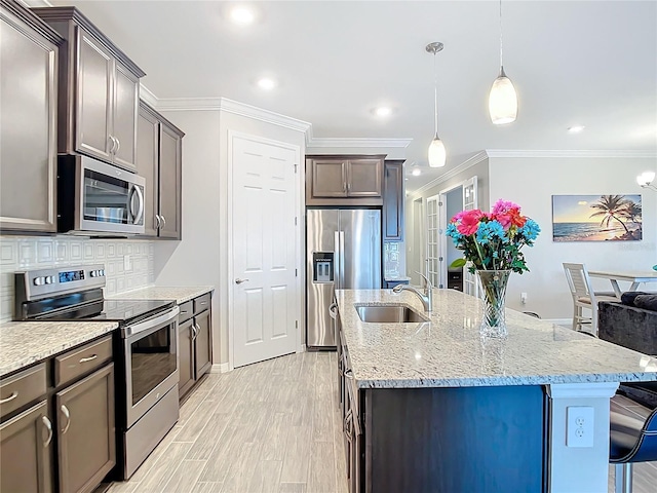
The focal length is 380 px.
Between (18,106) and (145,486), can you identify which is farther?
(145,486)

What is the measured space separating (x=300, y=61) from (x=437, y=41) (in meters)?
1.00

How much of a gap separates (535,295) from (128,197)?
18.4ft

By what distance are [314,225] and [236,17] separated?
2466mm

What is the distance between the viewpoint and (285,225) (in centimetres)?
424

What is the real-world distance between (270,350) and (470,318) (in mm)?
2564

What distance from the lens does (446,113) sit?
4.07m

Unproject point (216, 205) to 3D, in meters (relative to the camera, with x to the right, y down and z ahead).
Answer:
(-1.09, -0.39, 3.69)

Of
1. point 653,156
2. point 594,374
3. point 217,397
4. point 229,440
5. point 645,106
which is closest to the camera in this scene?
point 594,374

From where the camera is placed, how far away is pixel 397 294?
2947mm

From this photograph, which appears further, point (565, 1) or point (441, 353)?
point (565, 1)

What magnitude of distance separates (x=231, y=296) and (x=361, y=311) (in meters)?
1.68

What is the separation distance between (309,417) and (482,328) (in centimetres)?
160

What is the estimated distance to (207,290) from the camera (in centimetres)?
345

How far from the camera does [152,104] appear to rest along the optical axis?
361 centimetres

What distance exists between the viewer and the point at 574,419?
1205 millimetres

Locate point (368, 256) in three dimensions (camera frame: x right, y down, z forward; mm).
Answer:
(467, 115, 4500)

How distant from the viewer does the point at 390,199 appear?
479 centimetres

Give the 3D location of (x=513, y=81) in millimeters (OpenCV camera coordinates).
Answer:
(1616, -1437, 3322)

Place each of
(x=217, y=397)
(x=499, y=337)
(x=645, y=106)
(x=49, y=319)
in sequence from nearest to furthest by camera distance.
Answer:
(x=499, y=337) → (x=49, y=319) → (x=217, y=397) → (x=645, y=106)

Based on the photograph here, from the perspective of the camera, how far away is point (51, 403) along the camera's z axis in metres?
1.48

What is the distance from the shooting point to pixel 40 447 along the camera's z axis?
141cm

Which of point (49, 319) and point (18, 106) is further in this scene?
point (49, 319)
